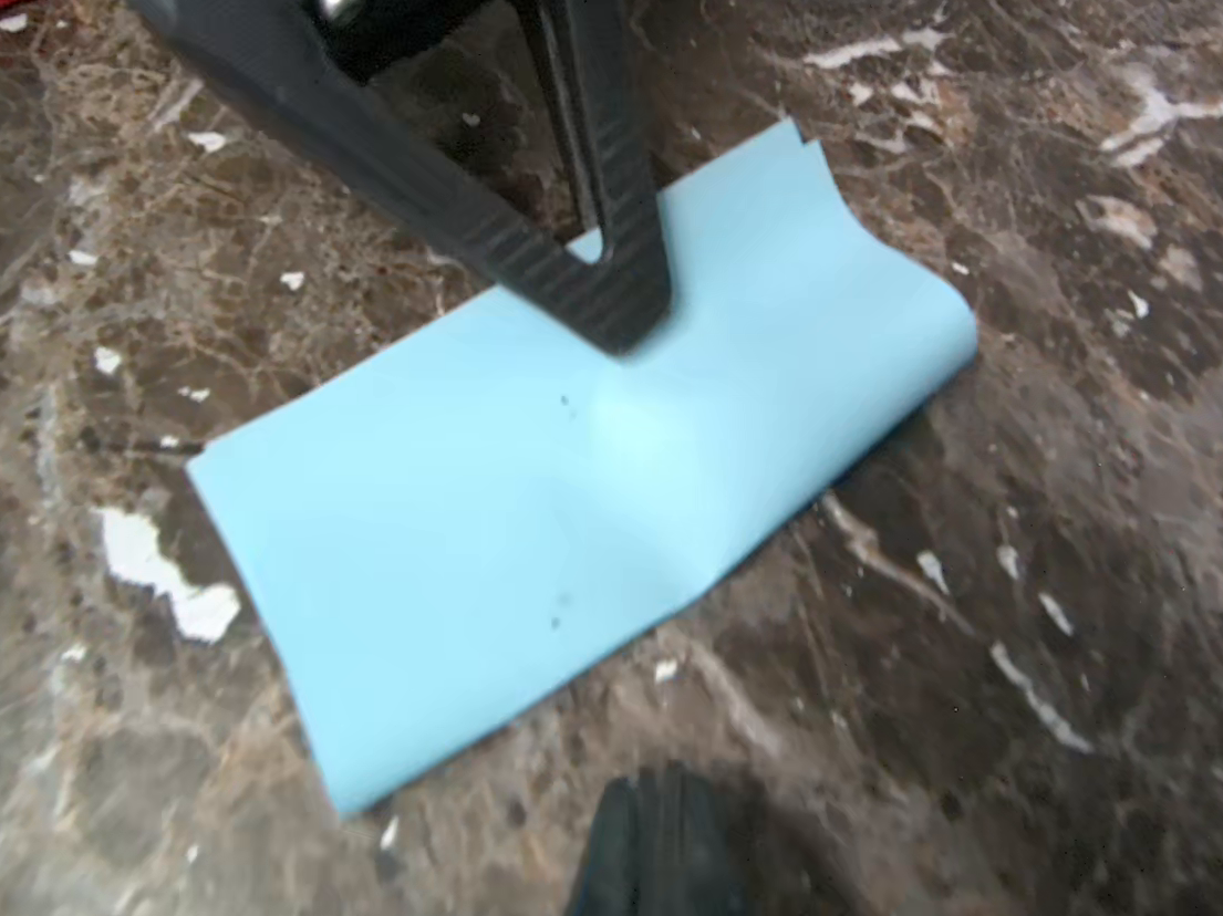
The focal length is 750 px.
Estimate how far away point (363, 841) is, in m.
0.099
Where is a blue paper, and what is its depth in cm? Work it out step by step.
Location: (506, 496)
Endpoints: (271, 636), (903, 257)
Span in the image = sqrt((903 - 271)**2 + (636 - 257)**2) = 737 px
Physical span ~ 12.6 cm
Depth = focal length * physical span / span in the image = 750 * 12.6 / 737 = 12.8 cm
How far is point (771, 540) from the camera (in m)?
0.123
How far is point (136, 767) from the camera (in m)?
0.103
